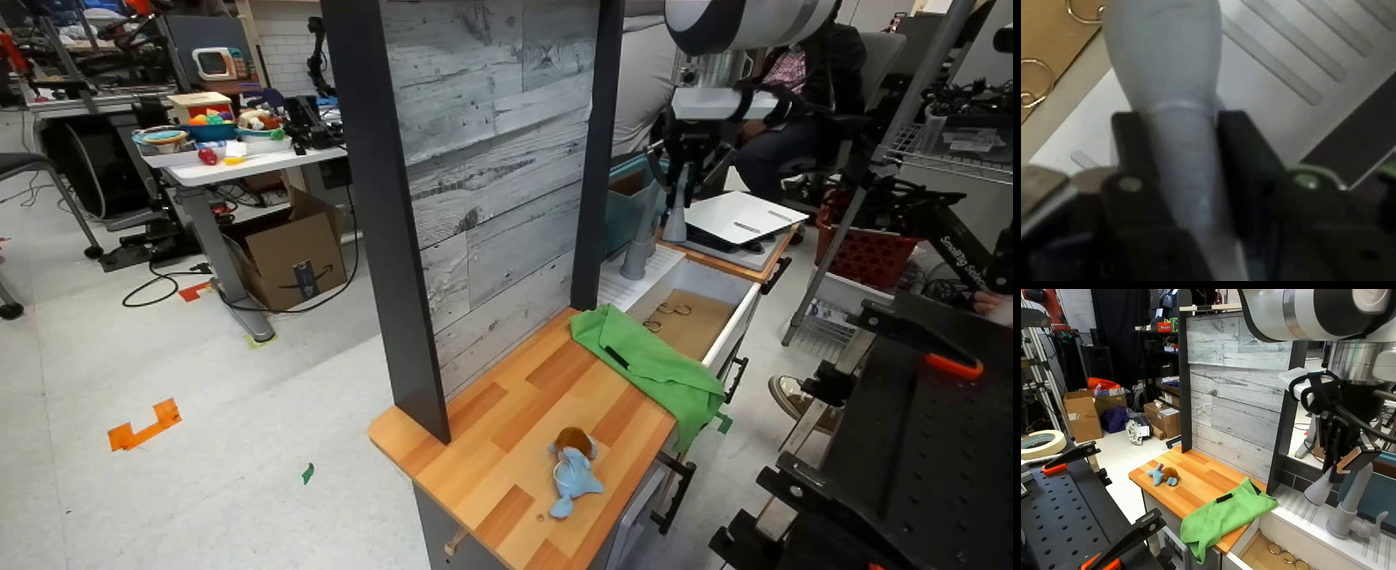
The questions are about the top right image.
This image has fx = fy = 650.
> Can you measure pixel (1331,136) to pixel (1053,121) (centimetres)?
16.8 centimetres
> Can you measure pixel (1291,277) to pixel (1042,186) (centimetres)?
4.7 centimetres
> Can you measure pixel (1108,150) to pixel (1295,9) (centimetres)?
13.4 centimetres
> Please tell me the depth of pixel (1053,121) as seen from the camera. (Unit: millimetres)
406 millimetres
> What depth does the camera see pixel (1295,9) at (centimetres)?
36.6 centimetres
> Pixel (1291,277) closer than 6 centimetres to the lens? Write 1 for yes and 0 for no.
0
